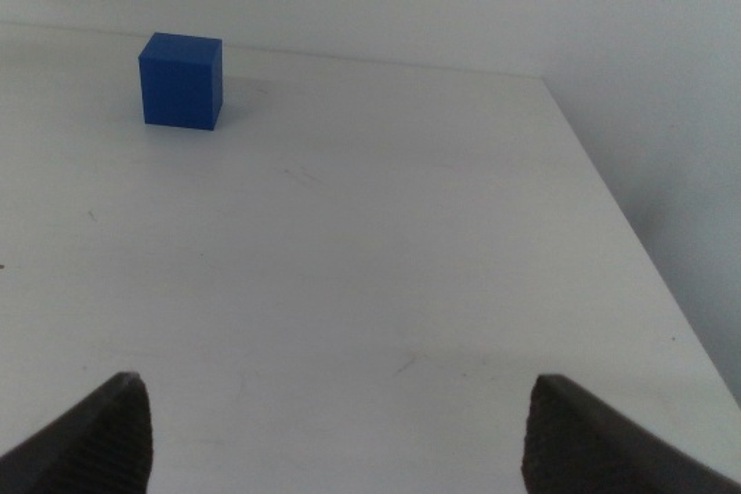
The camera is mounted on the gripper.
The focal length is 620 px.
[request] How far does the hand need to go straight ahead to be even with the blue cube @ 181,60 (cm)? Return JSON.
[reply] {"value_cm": 35.7}
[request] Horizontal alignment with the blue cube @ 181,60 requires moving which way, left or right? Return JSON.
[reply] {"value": "left"}
